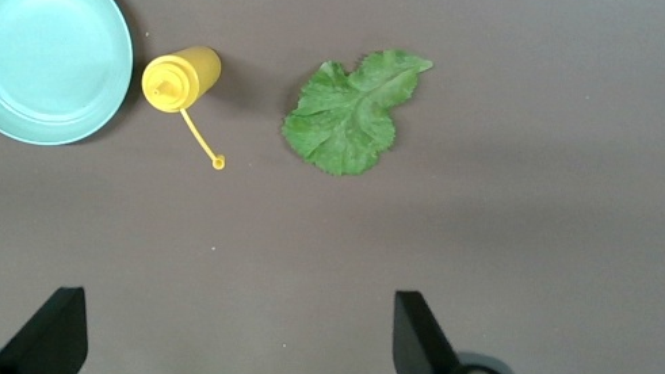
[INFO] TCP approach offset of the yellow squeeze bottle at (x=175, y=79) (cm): 26
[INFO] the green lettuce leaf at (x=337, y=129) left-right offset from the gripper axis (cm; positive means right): 8
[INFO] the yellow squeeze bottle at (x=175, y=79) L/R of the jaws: left
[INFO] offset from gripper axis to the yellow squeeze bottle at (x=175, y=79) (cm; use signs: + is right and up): (-7, 6)
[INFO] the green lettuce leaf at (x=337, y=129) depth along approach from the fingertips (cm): 40
